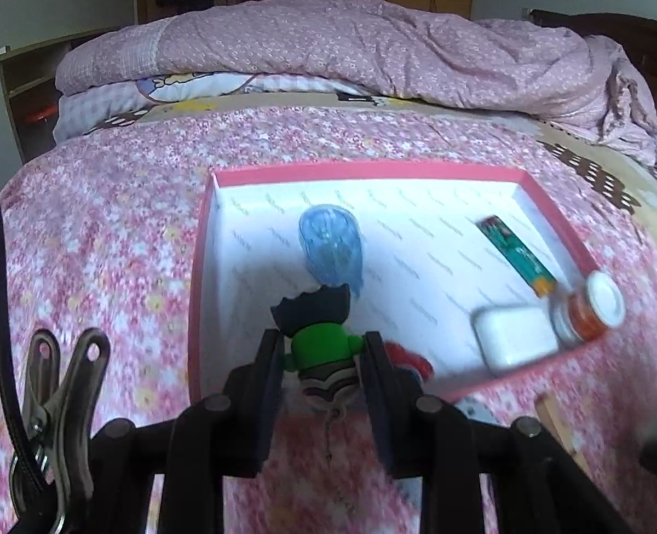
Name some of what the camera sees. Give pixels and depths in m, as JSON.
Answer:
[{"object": "box", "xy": [387, 170], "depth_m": 0.258}]

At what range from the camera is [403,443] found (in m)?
0.072

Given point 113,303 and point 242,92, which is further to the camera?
point 242,92

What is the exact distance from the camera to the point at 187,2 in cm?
218.5

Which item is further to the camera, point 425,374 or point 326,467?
point 425,374

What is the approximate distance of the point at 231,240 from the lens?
0.746 ft

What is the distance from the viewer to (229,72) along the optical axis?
59.3 centimetres

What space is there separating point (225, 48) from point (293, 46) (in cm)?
14.0

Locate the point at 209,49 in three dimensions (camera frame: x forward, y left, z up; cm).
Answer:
(54.6, 23.9, 44.0)

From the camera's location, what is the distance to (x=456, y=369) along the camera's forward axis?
179 millimetres

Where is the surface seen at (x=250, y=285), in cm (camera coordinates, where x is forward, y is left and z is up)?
(20.5, 4.8, -1.2)

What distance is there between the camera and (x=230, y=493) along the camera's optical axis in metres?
0.129

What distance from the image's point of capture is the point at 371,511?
0.423 ft

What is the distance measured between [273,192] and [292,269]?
69 mm

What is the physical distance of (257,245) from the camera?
22.6 centimetres

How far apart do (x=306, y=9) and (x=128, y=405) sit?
0.823 m

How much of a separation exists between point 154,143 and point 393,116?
36.7cm

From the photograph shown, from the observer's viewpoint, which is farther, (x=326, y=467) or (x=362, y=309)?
(x=362, y=309)
